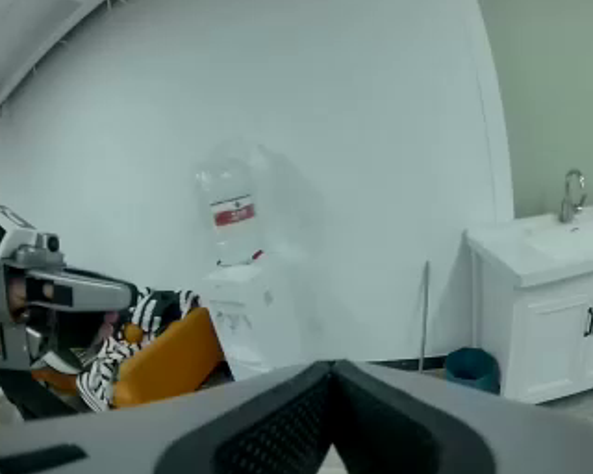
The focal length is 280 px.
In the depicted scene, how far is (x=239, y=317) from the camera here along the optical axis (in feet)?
3.992

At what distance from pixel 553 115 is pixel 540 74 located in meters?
0.218

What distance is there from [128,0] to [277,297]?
2.133 metres

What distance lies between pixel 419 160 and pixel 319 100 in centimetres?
54.9

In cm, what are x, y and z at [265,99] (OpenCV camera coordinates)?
(-16.4, -68.9, 131.2)

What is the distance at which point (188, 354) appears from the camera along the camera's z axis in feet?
5.024

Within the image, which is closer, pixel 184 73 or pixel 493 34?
pixel 493 34

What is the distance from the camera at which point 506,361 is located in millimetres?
832

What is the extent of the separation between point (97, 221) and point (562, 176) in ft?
9.960

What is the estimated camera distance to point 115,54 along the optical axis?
1530mm

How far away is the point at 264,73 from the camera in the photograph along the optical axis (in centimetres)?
127.7

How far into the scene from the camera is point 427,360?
141.9cm

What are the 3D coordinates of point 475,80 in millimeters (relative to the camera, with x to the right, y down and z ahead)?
(785, -705, 987)

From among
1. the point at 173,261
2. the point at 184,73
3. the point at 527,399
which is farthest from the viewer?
the point at 173,261

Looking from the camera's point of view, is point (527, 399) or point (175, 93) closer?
point (527, 399)

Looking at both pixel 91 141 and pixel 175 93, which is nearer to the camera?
pixel 175 93

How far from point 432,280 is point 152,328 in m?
1.680

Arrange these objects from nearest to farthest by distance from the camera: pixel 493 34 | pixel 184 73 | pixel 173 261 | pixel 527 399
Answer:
pixel 527 399 < pixel 493 34 < pixel 184 73 < pixel 173 261

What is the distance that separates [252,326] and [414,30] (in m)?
1.521

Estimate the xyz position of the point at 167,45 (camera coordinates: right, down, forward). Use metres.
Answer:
(-0.790, -1.116, 1.397)

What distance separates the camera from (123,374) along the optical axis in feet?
3.907

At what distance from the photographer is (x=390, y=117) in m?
1.157

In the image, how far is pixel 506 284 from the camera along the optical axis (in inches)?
32.27
